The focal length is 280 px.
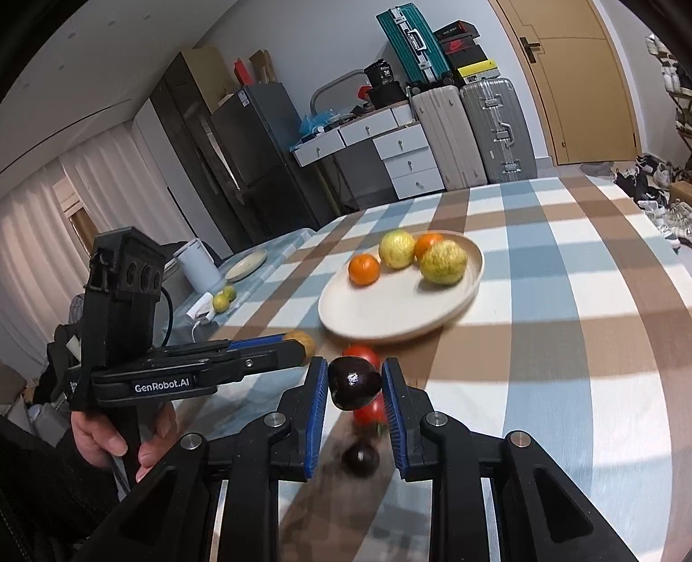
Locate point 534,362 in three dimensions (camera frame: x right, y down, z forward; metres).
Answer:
(0.146, 0.061, 0.174)

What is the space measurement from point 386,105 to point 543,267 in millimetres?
1999

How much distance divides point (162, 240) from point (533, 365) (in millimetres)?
3811

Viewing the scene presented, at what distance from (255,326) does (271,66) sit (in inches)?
113.56

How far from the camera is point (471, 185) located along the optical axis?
1.782 metres

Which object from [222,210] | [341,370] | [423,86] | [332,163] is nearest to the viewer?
[341,370]

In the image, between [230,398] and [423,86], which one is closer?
[230,398]

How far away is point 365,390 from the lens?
4.70 inches

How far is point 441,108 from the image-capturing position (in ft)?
5.072

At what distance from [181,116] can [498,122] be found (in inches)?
117.90

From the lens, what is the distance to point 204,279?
1176mm

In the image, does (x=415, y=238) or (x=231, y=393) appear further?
(x=415, y=238)

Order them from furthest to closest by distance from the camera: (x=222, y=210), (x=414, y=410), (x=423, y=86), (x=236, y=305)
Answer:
(x=222, y=210)
(x=423, y=86)
(x=236, y=305)
(x=414, y=410)

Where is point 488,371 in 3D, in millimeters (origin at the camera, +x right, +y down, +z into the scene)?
(111, 70, 190)

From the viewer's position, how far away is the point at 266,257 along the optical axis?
3.652ft

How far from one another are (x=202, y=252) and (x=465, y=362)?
125.7 centimetres

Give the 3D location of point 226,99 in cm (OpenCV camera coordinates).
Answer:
(-109.7, -167.5, 198.5)

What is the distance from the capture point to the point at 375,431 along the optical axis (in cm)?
17.7

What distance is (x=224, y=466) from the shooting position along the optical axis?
5.9 centimetres

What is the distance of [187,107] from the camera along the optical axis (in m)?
2.155

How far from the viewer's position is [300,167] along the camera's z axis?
231.9 centimetres

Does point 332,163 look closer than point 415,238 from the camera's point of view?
No
